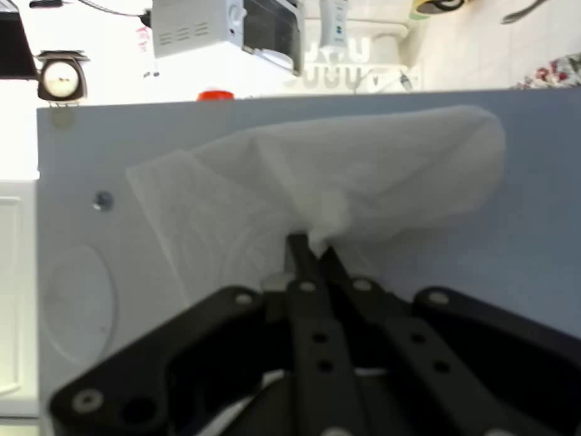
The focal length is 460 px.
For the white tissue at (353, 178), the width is 1.9 in.
